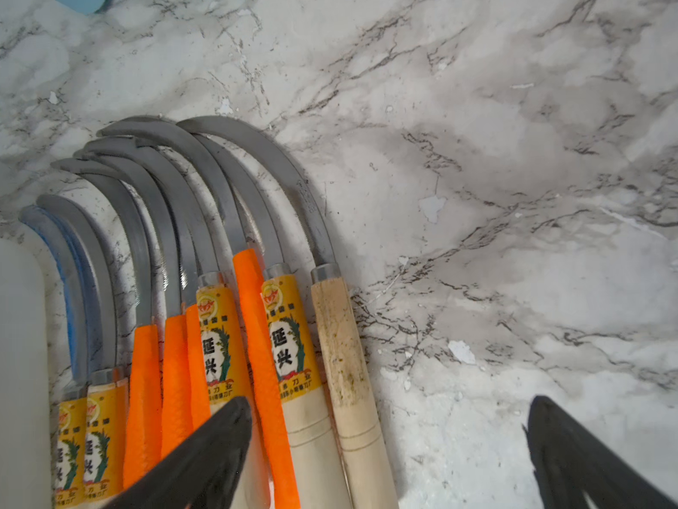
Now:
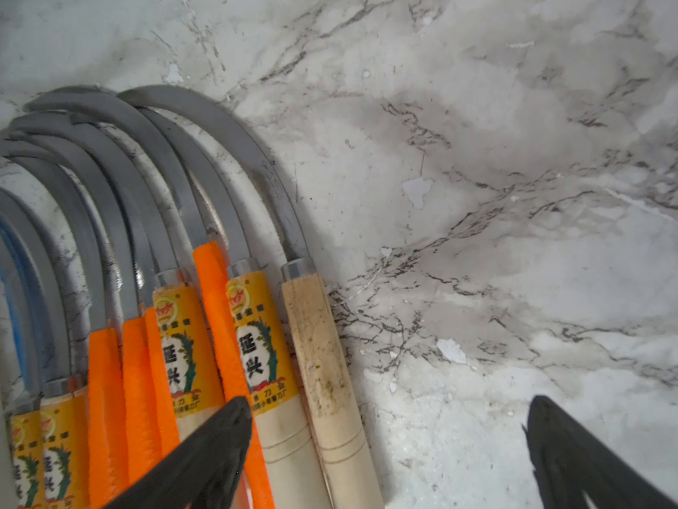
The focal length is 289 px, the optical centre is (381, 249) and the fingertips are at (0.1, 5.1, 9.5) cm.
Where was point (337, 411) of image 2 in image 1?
[357, 402]
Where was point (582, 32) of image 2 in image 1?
[575, 76]
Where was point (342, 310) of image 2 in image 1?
[363, 312]
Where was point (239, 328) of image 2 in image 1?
[272, 323]
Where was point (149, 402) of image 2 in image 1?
[185, 392]
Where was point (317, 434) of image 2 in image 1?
[337, 423]
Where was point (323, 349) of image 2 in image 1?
[345, 344]
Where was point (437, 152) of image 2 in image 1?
[450, 174]
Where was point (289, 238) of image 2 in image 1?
[318, 246]
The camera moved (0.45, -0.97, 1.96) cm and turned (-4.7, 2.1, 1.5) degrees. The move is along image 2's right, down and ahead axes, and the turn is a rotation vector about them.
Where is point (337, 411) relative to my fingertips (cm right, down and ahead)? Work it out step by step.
Match in image 1: (357, 402)
Lens distortion: small
With the camera's turn undone = (357, 402) rotated by (4.7, -2.1, -1.5) degrees = (351, 374)
Shift in y = 374 - 411 = -37 px
Pixels from centre = 374 - 249 = 125 px
Depth = (focal length * move down - pixels from centre * move ahead) / shift = (289 * (-0.97) - 125 * 1.96) / (-37) = (-280.33 - 245) / (-37) = -525.33 / (-37) = 14.2 cm
Right of the camera ≈ -2.2 cm
Down from the camera ≈ 7.4 cm
Offset = (right, down, depth) - fingertips = (-2.2, 7.4, 14.2) - (0.1, 5.1, 9.5) = (-2.3, 2.3, 4.7) cm
Would the fingertips close on that exact spot? no
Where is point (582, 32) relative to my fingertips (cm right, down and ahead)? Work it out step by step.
Match in image 1: (575, 76)
Lens distortion: small
With the camera's turn undone = (575, 76) rotated by (4.7, -2.1, -1.5) degrees = (565, 42)
Shift in x = 565 - 582 = -17 px
Pixels from centre = 565 - 381 = 184 px
Depth = (focal length * move right - pixels from centre * move ahead) / shift = (289 * 0.45 - 184 * 1.96) / (-17) = (130.05 - 360.64) / (-17) = -230.59 / (-17) = 13.6 cm
Right of the camera ≈ 9.5 cm
Down from the camera ≈ -9.6 cm
Offset = (right, down, depth) - fingertips = (9.5, -9.6, 13.6) - (0.1, 5.1, 9.5) = (9.4, -14.7, 4.1) cm
Would the fingertips close on that exact spot? no
